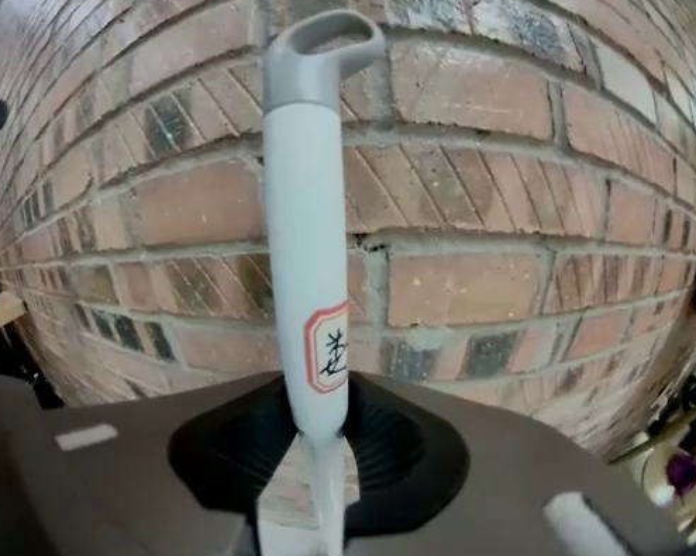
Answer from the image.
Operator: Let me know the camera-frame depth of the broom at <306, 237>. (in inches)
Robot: 2.3 inches
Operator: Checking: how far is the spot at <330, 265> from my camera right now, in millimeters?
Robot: 63 millimeters
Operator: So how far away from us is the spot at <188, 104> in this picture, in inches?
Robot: 3.5 inches
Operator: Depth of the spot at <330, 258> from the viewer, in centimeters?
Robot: 6.3 centimeters
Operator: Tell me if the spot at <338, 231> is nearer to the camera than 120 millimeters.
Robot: yes
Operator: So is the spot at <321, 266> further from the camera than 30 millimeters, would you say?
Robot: yes
